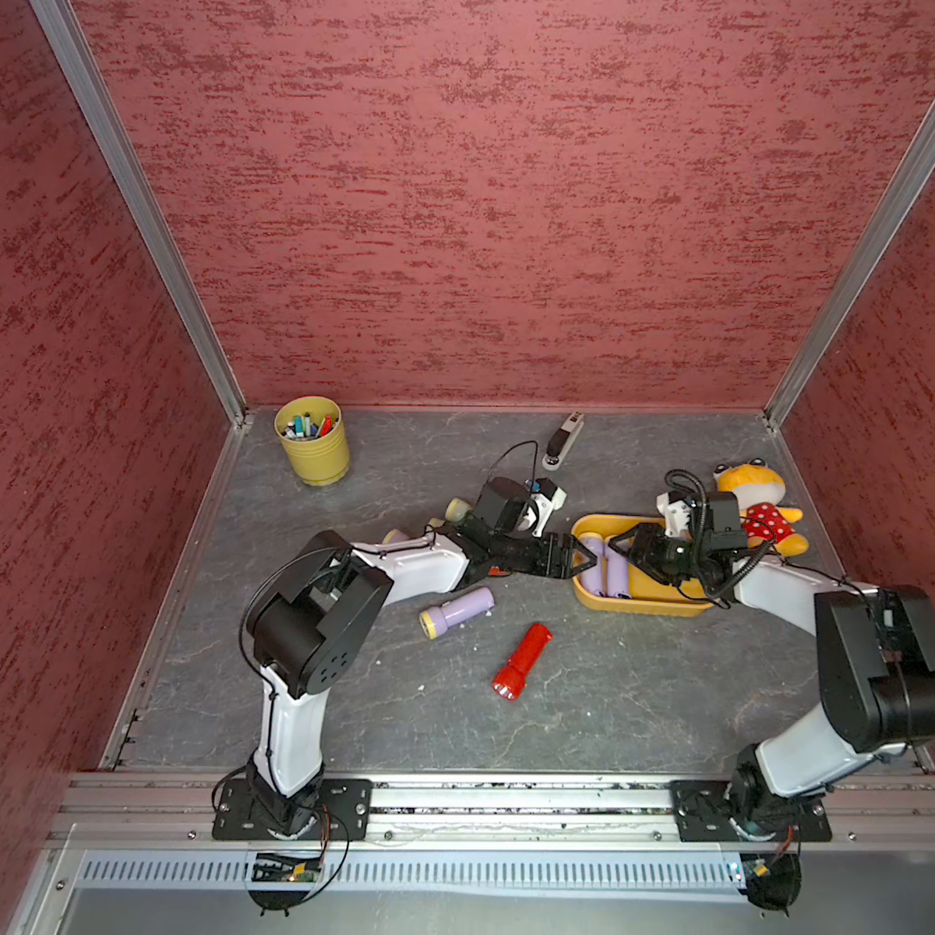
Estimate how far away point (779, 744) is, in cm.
62.9
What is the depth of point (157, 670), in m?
0.899
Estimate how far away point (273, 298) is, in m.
1.056
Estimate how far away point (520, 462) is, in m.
1.144
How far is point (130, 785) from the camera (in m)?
0.786
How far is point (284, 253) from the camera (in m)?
0.979
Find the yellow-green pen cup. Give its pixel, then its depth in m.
(310, 428), 1.065 m
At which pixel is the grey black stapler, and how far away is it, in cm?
(557, 445), 111.5 cm
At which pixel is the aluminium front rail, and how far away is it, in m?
(911, 816), 0.769 m
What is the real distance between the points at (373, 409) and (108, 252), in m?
0.550
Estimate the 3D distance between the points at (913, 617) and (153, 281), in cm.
114.6
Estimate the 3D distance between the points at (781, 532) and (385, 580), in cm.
75.5
